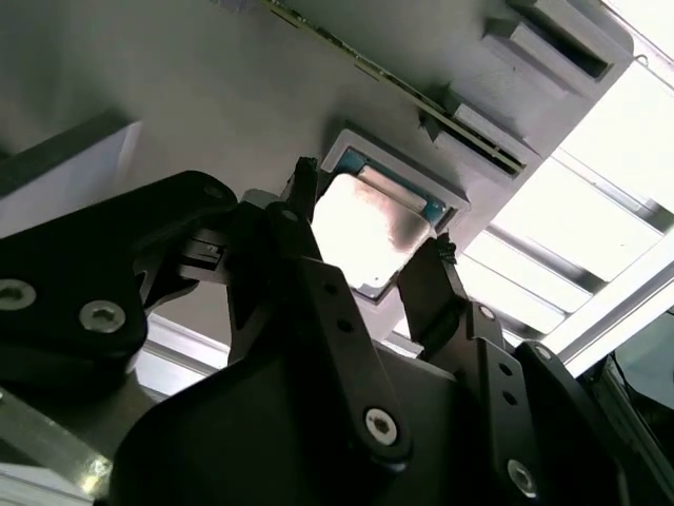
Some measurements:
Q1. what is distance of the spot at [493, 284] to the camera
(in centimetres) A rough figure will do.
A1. ~20cm

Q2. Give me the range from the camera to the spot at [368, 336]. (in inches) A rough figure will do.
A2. ~3in

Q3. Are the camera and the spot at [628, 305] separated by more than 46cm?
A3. no

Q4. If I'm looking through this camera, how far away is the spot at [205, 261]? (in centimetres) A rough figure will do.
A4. ~10cm

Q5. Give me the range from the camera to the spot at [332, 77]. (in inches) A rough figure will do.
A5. ~6in

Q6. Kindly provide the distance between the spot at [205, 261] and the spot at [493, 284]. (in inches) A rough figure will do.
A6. ~6in

